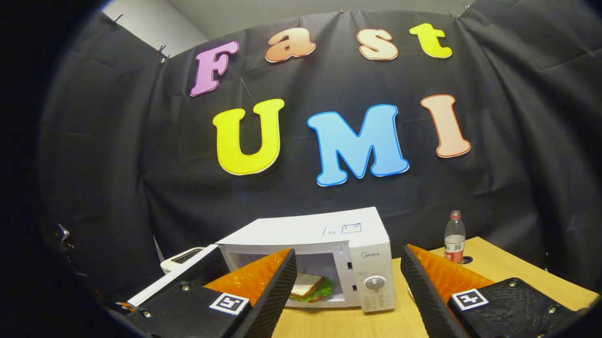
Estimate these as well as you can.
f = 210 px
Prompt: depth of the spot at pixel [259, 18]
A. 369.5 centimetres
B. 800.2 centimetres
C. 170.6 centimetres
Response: C

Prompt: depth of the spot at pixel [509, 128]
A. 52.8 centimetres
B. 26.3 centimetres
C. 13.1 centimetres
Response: A

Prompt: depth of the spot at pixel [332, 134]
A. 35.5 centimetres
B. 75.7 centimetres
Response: B

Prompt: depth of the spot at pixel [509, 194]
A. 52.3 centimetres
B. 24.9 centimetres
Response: A

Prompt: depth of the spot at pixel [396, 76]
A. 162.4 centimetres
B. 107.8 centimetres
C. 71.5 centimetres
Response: C

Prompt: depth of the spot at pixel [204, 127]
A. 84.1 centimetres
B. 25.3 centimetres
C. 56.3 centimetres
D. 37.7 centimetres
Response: A

